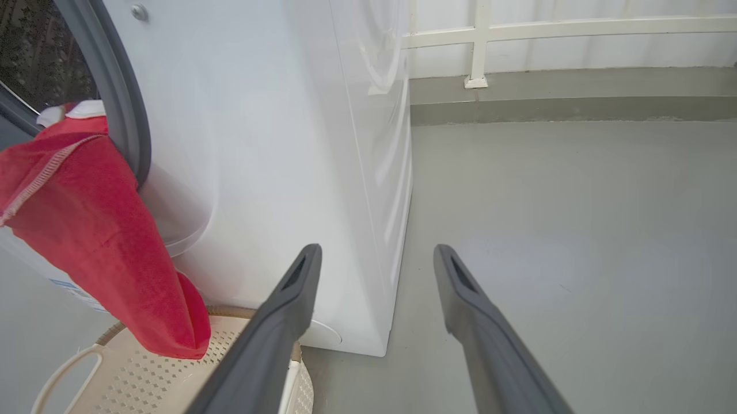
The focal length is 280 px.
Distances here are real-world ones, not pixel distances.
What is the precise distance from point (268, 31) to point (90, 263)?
0.793ft

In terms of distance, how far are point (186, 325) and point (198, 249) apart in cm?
8.7

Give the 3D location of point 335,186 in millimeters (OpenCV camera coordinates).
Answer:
(-21, -14, 185)

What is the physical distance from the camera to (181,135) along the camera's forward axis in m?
0.200

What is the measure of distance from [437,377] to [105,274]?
385 millimetres

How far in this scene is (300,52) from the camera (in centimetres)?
13.2

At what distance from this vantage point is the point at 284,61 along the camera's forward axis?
0.133 m

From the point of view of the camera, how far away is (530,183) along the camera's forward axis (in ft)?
2.039

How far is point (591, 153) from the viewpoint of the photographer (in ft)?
2.176

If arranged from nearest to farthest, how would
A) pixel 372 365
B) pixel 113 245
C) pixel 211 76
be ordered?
pixel 211 76 → pixel 113 245 → pixel 372 365

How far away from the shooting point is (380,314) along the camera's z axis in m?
0.339

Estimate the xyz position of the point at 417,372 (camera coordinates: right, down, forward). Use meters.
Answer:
(0.067, 0.226, 0.382)

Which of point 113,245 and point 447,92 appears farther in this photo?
point 447,92

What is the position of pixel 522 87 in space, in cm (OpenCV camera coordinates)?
(47.6, -37.0, 85.8)

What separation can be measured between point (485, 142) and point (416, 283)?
0.475 m

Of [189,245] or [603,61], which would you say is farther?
[603,61]

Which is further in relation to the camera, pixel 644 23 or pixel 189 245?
pixel 644 23

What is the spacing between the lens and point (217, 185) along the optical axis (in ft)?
0.678

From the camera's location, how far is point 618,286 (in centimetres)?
42.1

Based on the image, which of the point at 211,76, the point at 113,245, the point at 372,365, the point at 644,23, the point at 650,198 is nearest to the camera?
the point at 211,76

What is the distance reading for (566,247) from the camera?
0.487 meters

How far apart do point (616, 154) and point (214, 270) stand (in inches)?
33.45

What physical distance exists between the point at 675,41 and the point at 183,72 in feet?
4.327
